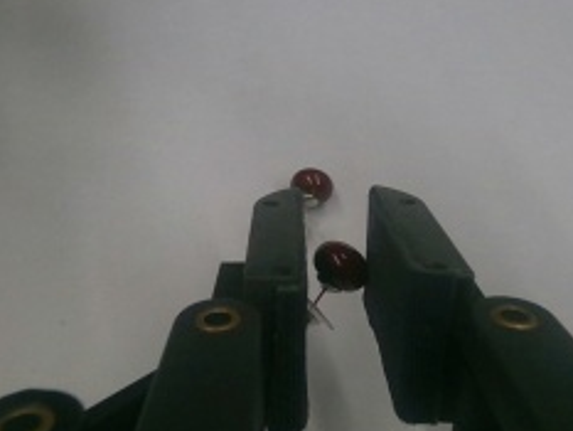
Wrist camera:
- Give the 3D distance separating the point at 470,18 and the point at 178,225. Measure in centimetres. Answer in a sentence.
- The distance of the point at 470,18 from the point at 178,225 is about 12.9 centimetres.
- Which one is closer up, the point at 212,195 or the point at 97,70? Answer in a sentence.
- Of the two, the point at 212,195 and the point at 97,70, the one nearest the camera is the point at 212,195.
- Need the farther of the point at 75,141 and the point at 470,18 from the camera. Answer in a sentence.
- Comparing the point at 75,141 with the point at 470,18, the object at greater depth is the point at 470,18.
- Determine the distance from the point at 347,299 to the point at 75,141. Measure in centimetres. Reply in plain English.
- Straight-line distance, the point at 347,299 to the point at 75,141: 9.3 centimetres.
